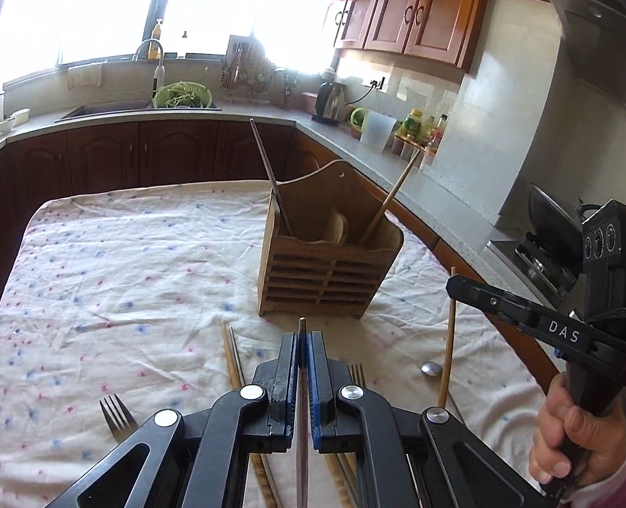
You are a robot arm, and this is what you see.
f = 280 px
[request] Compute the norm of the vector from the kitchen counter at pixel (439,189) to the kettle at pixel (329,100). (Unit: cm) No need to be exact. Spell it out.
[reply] Seventy-eight centimetres
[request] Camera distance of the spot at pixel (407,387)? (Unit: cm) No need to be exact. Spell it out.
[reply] Thirty centimetres
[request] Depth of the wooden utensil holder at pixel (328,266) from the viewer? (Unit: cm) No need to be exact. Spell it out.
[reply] Thirty centimetres
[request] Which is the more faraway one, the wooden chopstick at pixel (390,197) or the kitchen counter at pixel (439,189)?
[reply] The kitchen counter
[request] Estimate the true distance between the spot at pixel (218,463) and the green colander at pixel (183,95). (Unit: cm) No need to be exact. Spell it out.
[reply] One hundred fifty-two centimetres
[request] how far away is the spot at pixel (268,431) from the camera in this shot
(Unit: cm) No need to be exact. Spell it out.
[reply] Six centimetres
